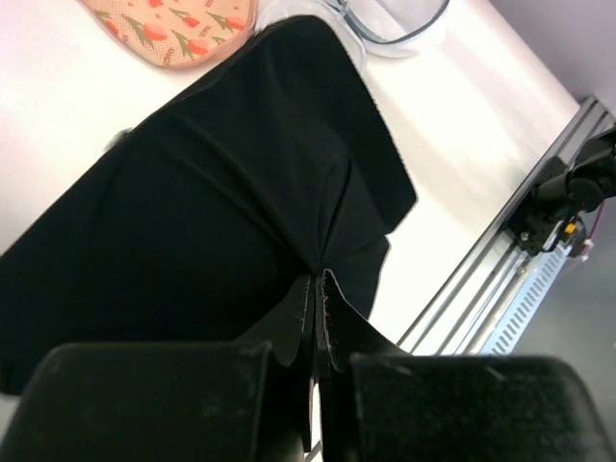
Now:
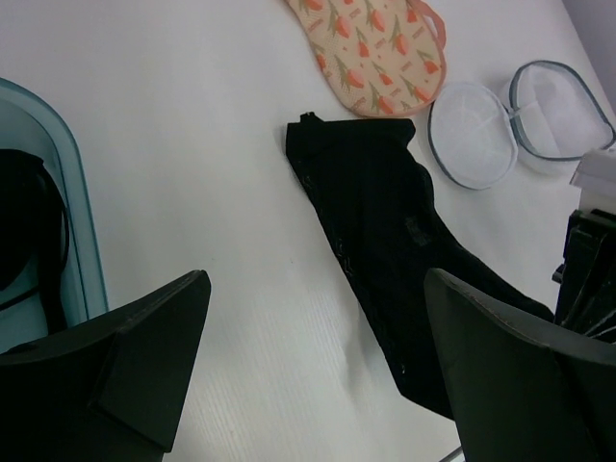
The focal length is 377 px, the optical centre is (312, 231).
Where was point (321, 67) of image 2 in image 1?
[115, 34]
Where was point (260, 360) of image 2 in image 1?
hidden
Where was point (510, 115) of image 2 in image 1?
[342, 13]
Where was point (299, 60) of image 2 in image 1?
[88, 34]
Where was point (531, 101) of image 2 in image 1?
out of view
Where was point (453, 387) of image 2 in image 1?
on the gripper
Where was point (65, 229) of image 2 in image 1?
out of view
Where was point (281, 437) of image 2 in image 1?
hidden
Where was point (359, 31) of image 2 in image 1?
out of view
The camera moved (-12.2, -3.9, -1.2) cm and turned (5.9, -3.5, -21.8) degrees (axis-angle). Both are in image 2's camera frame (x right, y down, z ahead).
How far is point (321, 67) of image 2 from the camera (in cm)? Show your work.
In image 1: (115, 34)
Lens distortion: small
With the camera's turn undone = (115, 34) rotated by (-5.9, 3.5, 21.8) degrees = (225, 35)
Disparity in x = 225 − 321 = -96 px
Pixels from centre = 225 − 312 = -87 px
Depth = (focal length × move right − pixels from centre × move ahead) / disparity = (377 × (-12.2) − (-87) × (-1.2)) / (-96) = (-4599.4 − 104.4) / (-96) = -4703.8 / (-96) = 49.0 cm
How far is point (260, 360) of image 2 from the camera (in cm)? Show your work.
In image 1: hidden, so can't triangulate
Depth by eye ≈ 38.1 cm
